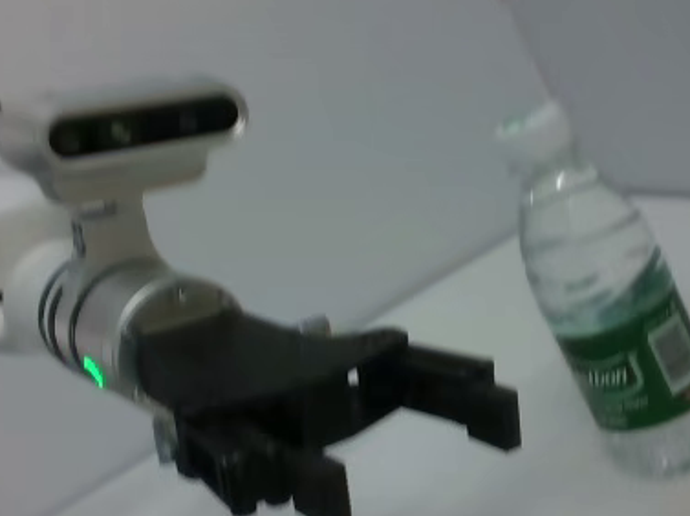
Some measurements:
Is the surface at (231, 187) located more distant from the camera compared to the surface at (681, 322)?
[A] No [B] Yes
B
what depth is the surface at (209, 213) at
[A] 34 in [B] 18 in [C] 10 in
A
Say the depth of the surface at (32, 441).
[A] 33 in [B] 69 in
A
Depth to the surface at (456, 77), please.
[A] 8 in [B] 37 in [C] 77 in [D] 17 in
B
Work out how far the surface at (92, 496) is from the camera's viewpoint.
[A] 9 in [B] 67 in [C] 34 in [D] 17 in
C
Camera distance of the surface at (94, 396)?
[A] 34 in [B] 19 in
A
